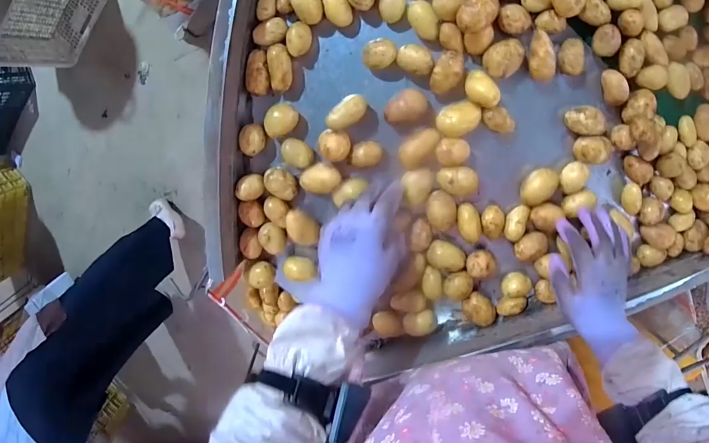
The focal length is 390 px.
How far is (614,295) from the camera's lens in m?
0.373

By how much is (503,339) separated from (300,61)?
0.473 meters

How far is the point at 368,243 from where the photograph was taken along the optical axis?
0.421 metres

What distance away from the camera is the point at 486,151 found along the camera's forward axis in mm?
471

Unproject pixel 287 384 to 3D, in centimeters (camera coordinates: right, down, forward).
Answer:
(-7.1, 15.4, 34.9)

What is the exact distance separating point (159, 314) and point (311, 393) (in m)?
1.242

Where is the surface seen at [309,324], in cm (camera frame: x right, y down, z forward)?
(-4.7, 10.0, 37.0)

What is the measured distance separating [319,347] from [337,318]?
1.43 inches

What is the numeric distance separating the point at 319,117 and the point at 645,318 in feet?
3.645

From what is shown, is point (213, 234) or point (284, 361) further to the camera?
point (213, 234)

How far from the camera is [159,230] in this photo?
125.8 centimetres

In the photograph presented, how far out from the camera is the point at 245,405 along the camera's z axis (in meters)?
0.330

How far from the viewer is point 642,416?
29.2cm

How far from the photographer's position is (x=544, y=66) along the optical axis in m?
0.396

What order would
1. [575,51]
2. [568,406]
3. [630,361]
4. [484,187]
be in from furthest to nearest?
[484,187] → [575,51] → [630,361] → [568,406]

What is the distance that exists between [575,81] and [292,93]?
14.76 inches

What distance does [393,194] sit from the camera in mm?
463

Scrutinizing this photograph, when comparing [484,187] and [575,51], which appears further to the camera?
[484,187]

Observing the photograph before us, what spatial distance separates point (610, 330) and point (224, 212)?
0.496 metres

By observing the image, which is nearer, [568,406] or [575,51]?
[568,406]

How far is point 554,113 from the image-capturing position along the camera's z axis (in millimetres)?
450

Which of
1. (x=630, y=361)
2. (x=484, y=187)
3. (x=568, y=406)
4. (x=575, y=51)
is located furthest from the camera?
(x=484, y=187)

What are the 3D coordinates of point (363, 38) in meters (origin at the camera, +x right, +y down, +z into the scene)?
(0.001, -0.232, 0.455)
